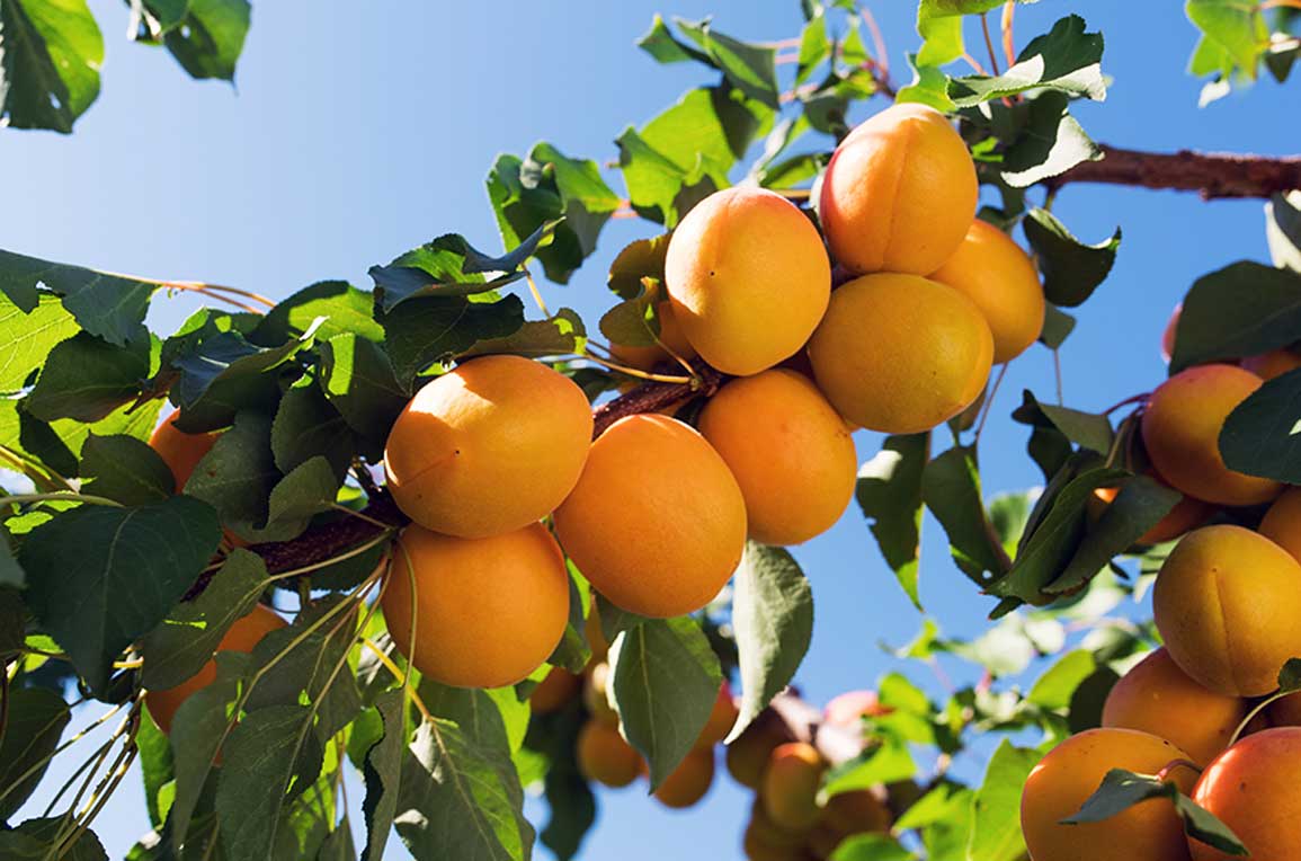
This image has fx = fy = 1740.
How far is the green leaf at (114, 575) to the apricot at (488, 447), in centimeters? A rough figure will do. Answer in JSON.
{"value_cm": 9}

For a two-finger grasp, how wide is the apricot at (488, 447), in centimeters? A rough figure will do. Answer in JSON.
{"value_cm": 4}

